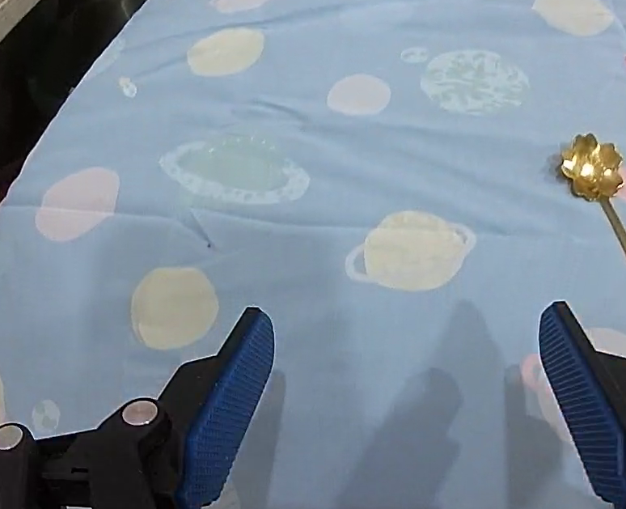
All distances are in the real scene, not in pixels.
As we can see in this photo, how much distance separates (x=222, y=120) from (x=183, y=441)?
17.8cm

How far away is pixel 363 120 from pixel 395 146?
22mm

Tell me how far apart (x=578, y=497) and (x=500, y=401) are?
0.040 meters

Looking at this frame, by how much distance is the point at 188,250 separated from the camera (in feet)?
0.630

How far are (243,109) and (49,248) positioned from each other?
0.115 m

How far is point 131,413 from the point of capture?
0.270ft

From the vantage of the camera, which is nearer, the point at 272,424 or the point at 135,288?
the point at 272,424

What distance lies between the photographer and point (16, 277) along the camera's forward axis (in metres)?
0.202

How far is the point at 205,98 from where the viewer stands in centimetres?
24.1

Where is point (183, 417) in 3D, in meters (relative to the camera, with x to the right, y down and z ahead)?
(-0.024, 0.030, 0.085)

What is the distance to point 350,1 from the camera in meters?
0.273

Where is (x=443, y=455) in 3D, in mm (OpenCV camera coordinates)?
(36, 61, 135)

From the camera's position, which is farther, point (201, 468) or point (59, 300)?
point (59, 300)

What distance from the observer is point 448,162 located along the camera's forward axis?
0.630 feet

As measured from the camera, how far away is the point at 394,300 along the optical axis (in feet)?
0.543

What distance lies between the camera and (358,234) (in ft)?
0.597

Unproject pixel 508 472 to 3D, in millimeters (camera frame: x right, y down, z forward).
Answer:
(53, 66, 128)

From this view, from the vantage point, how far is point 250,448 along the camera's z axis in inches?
5.82

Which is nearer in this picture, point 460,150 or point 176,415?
point 176,415

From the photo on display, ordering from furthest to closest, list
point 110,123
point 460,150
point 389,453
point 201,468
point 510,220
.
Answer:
point 110,123 → point 460,150 → point 510,220 → point 389,453 → point 201,468

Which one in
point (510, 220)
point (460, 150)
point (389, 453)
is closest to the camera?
point (389, 453)

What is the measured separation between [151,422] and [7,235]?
190 mm

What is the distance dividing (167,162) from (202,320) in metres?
0.084
